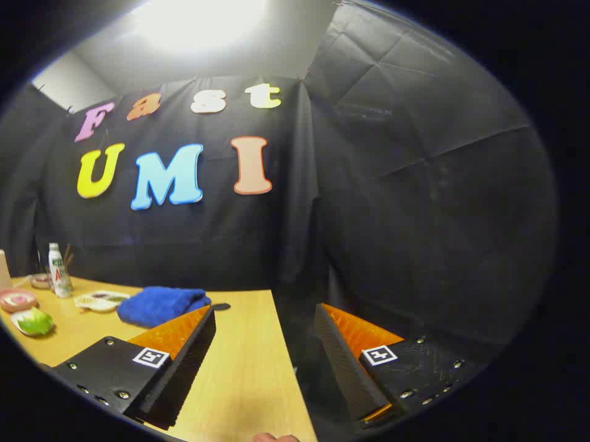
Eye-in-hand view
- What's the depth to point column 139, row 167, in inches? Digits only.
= 19.1
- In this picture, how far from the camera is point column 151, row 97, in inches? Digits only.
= 19.2
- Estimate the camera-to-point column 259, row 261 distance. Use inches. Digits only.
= 22.8
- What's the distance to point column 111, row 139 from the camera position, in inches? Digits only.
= 17.7
